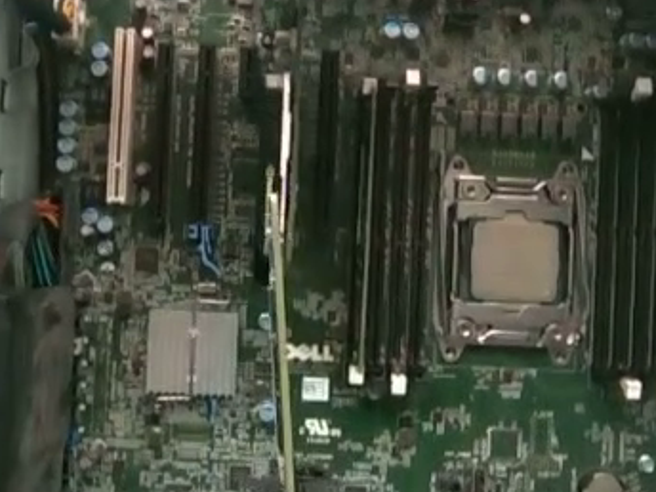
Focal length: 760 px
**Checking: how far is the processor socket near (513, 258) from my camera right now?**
~388 mm

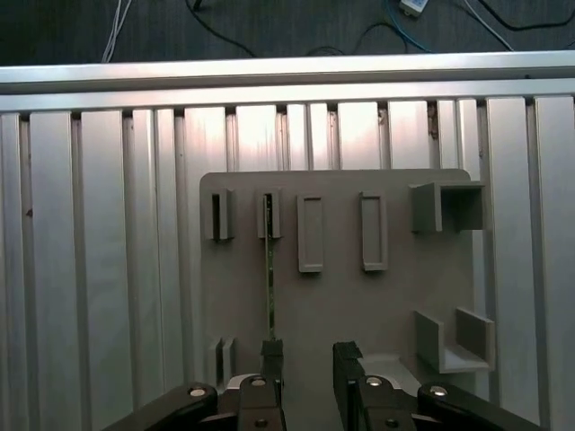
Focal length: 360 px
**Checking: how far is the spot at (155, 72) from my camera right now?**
~272 mm

